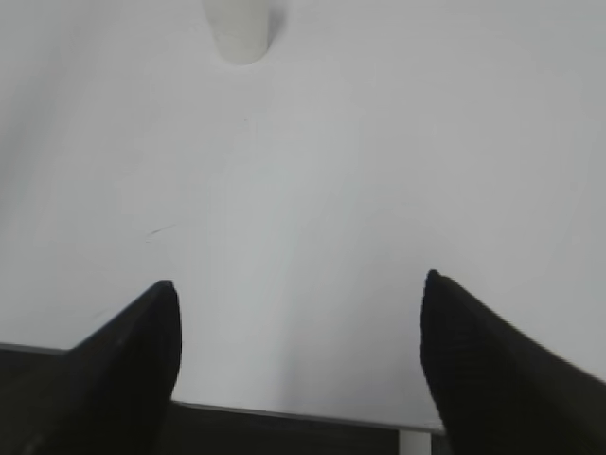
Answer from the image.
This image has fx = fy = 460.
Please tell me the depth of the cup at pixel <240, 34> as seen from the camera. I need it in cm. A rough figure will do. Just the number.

45

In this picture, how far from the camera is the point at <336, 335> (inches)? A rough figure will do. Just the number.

13

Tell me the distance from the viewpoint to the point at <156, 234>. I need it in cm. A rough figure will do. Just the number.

37

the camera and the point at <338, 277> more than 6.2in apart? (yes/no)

yes

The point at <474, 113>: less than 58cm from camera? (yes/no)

yes

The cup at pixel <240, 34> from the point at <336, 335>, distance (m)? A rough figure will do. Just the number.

0.29

